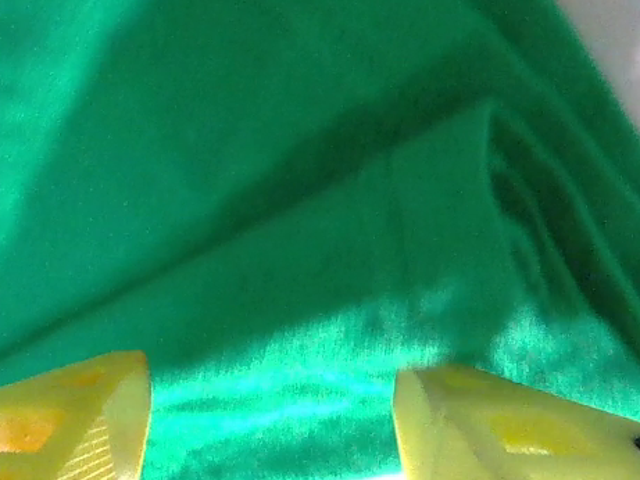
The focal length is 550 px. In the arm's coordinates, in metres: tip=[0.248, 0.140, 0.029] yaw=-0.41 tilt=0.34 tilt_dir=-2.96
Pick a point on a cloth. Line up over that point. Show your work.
Cloth: pixel (250, 117)
Where the gripper would land: (288, 331)
Error right in the picture: about -0.009 m
Error up in the picture: about 0.039 m
Picture right, in the arm's axes = (cos(yaw), sin(yaw)) = (cos(-0.41), sin(-0.41)) = (0.917, -0.399)
Picture up, in the arm's axes = (-sin(yaw), cos(yaw)) = (0.399, 0.917)
Move = error right * picture right + error up * picture up = -0.009 * (0.917, -0.399) + 0.039 * (0.399, 0.917) = (0.007, 0.039) m
Target = tip + move = (0.248, 0.140) + (0.007, 0.039) = (0.255, 0.179) m
Length of the move = sqrt(0.007^2 + 0.039^2) = 0.040 m
Already lined up (within 0.02 m)? 0.040 >= 0.02, so no
